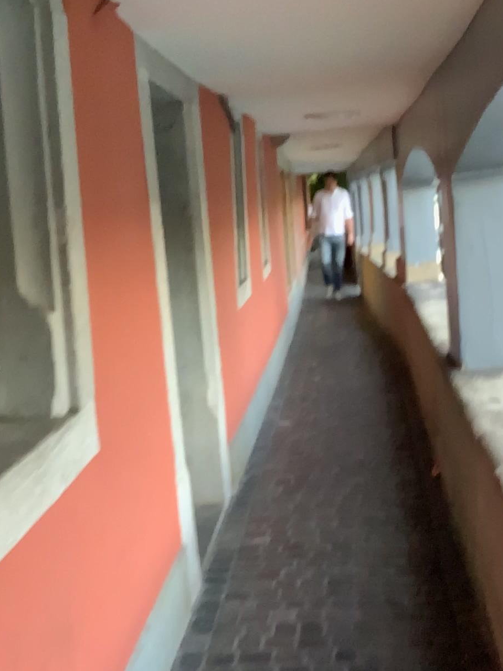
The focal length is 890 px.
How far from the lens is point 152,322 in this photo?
8.78 feet

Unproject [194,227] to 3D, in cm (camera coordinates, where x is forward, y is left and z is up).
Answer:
(404, 26, 49)

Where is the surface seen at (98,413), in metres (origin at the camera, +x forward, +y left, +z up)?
(2.33, 0.40, -0.21)

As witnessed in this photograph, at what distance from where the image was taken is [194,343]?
403 centimetres

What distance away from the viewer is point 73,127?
7.51ft

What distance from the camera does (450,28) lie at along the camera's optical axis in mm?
2962

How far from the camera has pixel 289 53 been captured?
3349mm

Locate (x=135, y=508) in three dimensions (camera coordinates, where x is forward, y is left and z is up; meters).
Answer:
(2.54, 0.33, -0.50)

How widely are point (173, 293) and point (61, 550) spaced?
6.87ft

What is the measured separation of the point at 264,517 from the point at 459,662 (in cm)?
157

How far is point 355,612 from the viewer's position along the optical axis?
3.04 metres

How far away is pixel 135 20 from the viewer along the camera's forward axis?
2.59m

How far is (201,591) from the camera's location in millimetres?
3260

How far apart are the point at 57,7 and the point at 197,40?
113cm

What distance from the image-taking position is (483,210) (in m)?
3.89
